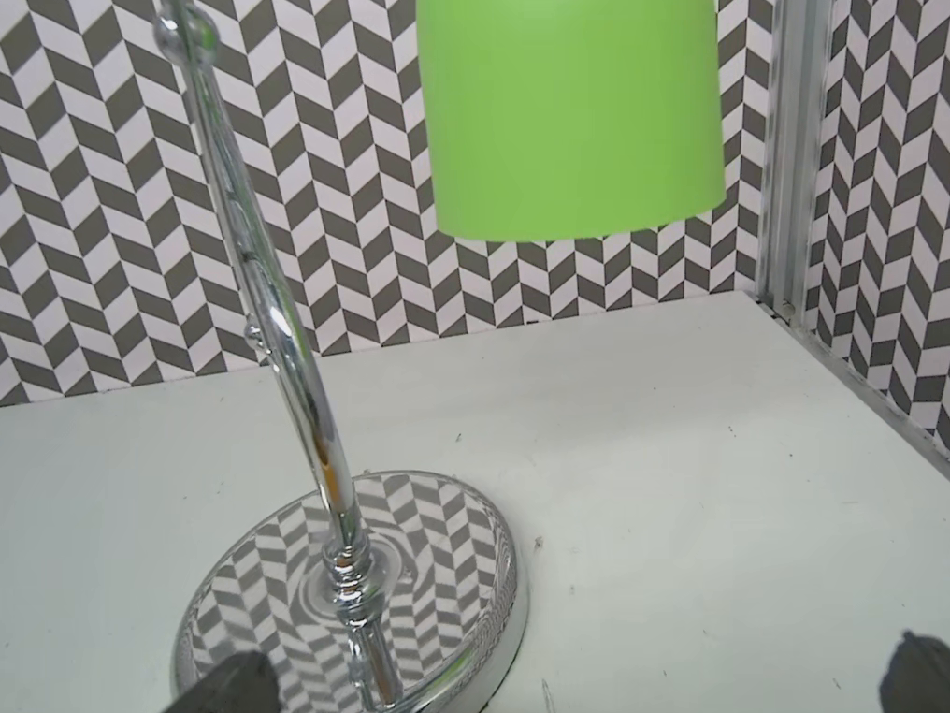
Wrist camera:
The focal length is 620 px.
forward reach from the gripper tips to the chrome stand at column 430, row 576 = 12 cm
TCP lateral offset to the chrome stand at column 430, row 576 = 5 cm left
